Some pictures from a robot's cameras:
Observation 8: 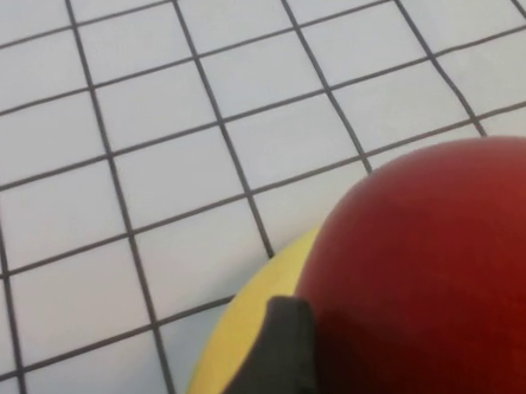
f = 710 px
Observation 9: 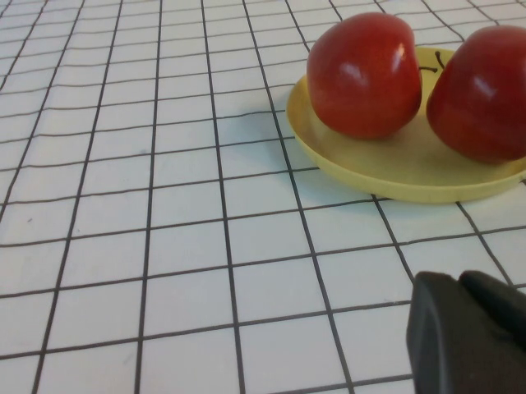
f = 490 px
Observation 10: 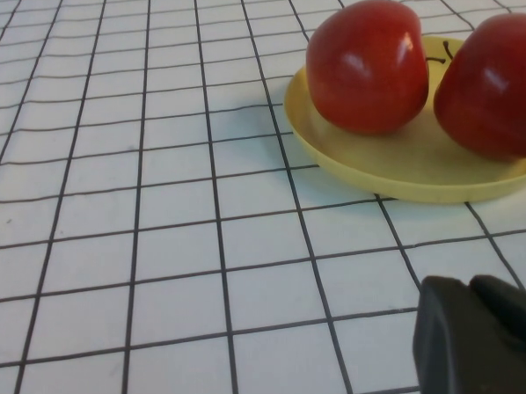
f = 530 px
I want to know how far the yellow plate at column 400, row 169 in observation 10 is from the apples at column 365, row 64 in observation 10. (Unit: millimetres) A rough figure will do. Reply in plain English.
Straight line: 69 mm.
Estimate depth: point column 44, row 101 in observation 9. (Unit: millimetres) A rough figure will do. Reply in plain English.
Approximately 436 mm.
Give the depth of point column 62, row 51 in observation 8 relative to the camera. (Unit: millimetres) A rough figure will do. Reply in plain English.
It's about 344 mm away.
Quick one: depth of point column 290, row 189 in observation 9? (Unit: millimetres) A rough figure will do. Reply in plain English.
It's roughly 326 mm from the lens.
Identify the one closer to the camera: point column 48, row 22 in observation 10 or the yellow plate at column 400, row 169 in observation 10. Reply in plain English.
The yellow plate at column 400, row 169 in observation 10, it seems.
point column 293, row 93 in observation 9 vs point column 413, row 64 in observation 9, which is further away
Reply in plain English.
I'd go with point column 293, row 93 in observation 9.
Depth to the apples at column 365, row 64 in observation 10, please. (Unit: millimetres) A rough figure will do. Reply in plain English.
Roughly 310 mm from the viewpoint.
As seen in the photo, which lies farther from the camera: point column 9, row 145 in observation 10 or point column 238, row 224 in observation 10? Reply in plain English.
Point column 9, row 145 in observation 10 is the farther one.
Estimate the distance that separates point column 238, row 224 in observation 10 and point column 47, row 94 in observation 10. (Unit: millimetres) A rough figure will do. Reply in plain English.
Approximately 226 mm.
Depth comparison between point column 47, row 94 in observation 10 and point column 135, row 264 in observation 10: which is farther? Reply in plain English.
The farther one is point column 47, row 94 in observation 10.
